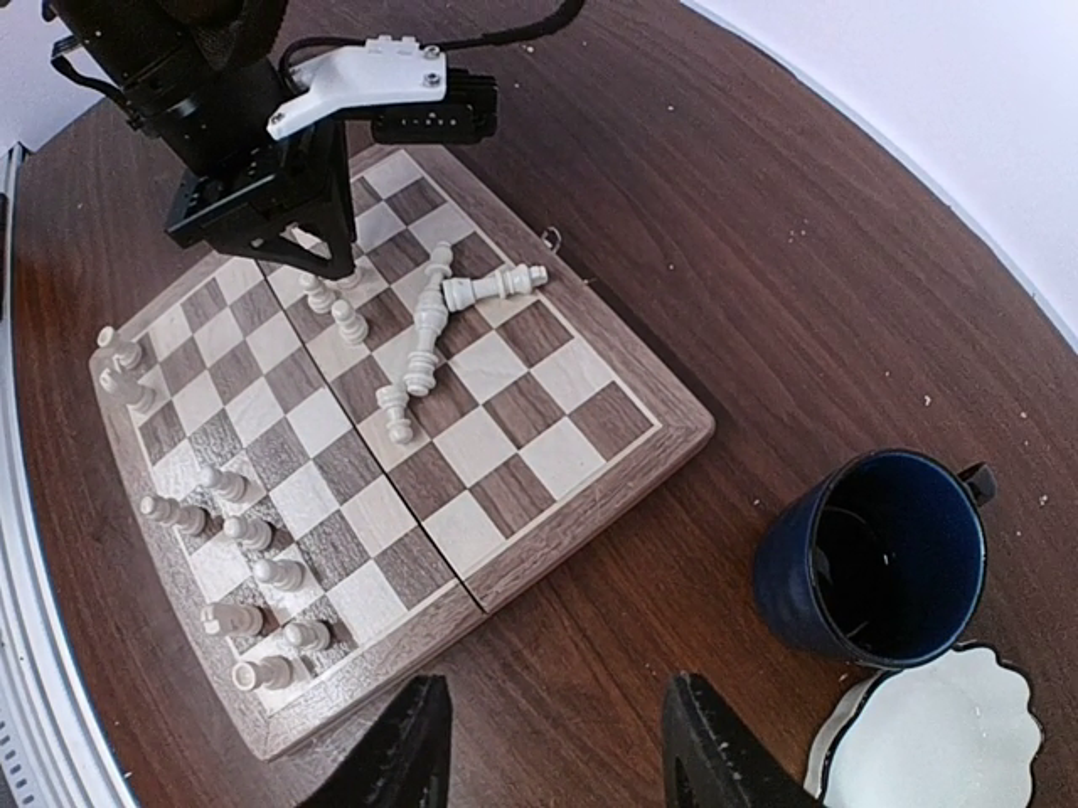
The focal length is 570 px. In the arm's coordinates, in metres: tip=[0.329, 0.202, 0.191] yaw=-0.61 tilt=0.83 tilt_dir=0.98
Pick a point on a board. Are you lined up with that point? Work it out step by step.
Board: at (551, 421)
Spot straight below the gripper: (564, 664)
Gap right in the picture ≈ -0.004 m
Gap up in the picture ≈ 0.116 m
Picture right, in the arm's axes = (cos(yaw), sin(yaw)) = (cos(-0.61), sin(-0.61)) = (0.820, -0.573)
Picture up, in the arm's axes = (-sin(yaw), cos(yaw)) = (0.573, 0.820)
Move = gap right × picture right + gap up × picture up = -0.004 × (0.820, -0.573) + 0.116 × (0.573, 0.820) = (0.063, 0.097) m
New position = tip + move = (0.329, 0.202) + (0.063, 0.097) = (0.392, 0.299) m
Distance to move = √(0.063² + 0.097²) = 0.116 m
Lined up (within 0.02 m)? 0.116 ≥ 0.02, so no
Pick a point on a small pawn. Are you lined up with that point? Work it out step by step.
Small pawn: at (253, 534)
Spot straight below the gripper: (564, 664)
Gap right in the picture ≈ -0.152 m
Gap up in the picture ≈ 0.056 m
Picture right, in the arm's axes = (cos(yaw), sin(yaw)) = (cos(-0.61), sin(-0.61)) = (0.820, -0.573)
Picture up, in the arm's axes = (-sin(yaw), cos(yaw)) = (0.573, 0.820)
Move = gap right × picture right + gap up × picture up = -0.152 × (0.820, -0.573) + 0.056 × (0.573, 0.820) = (-0.093, 0.133) m
New position = tip + move = (0.329, 0.202) + (-0.093, 0.133) = (0.236, 0.335) m
Distance to move = √((-0.093)² + 0.133²) = 0.162 m
Lined up (within 0.02 m)? 0.162 ≥ 0.02, so no
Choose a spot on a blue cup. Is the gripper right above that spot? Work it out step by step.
Blue cup: at (869, 564)
Spot straight below the gripper: (564, 664)
Gap right in the picture ≈ 0.160 m
Gap up in the picture ≈ 0.037 m
Picture right, in the arm's axes = (cos(yaw), sin(yaw)) = (cos(-0.61), sin(-0.61)) = (0.820, -0.573)
Picture up, in the arm's axes = (-sin(yaw), cos(yaw)) = (0.573, 0.820)
Move = gap right × picture right + gap up × picture up = 0.160 × (0.820, -0.573) + 0.037 × (0.573, 0.820) = (0.152, -0.061) m
New position = tip + move = (0.329, 0.202) + (0.152, -0.061) = (0.481, 0.141) m
Distance to move = √(0.152² + (-0.061)²) = 0.164 m
Lined up (within 0.02 m)? 0.164 ≥ 0.02, so no
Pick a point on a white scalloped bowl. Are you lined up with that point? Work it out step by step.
White scalloped bowl: at (940, 733)
Spot straight below the gripper: (564, 664)
Gap right in the picture ≈ 0.198 m
Gap up in the picture ≈ -0.062 m
Picture right, in the arm's axes = (cos(yaw), sin(yaw)) = (cos(-0.61), sin(-0.61)) = (0.820, -0.573)
Picture up, in the arm's axes = (-sin(yaw), cos(yaw)) = (0.573, 0.820)
Move = gap right × picture right + gap up × picture up = 0.198 × (0.820, -0.573) + (-0.062) × (0.573, 0.820) = (0.127, -0.164) m
New position = tip + move = (0.329, 0.202) + (0.127, -0.164) = (0.456, 0.038) m
Distance to move = √(0.127² + (-0.164)²) = 0.207 m
Lined up (within 0.02 m)? 0.207 ≥ 0.02, so no
